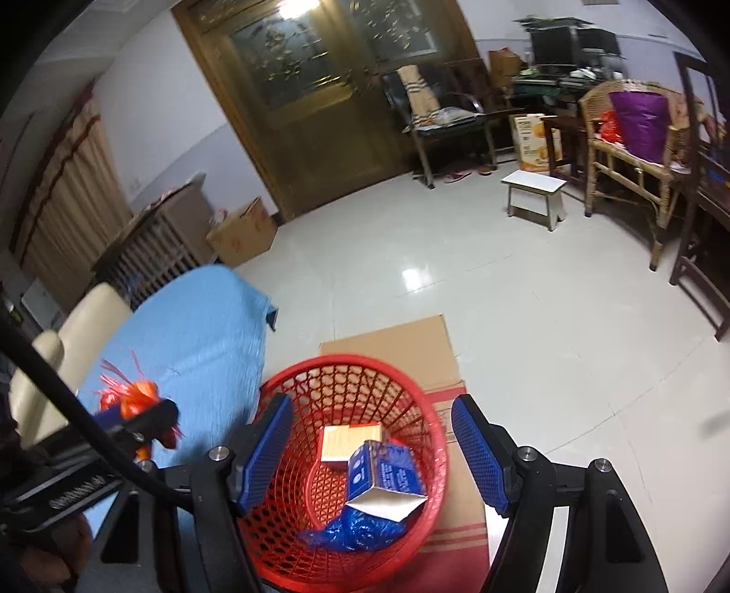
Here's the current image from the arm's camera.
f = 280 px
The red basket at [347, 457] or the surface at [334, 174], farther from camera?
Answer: the surface at [334, 174]
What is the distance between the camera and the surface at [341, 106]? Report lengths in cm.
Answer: around 201.2 centimeters
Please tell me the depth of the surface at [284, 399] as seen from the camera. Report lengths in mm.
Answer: around 102 millimeters
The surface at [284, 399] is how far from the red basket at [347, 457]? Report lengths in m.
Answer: around 0.235 meters
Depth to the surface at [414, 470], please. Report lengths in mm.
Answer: around 237 millimeters
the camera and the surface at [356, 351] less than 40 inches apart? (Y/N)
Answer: Y
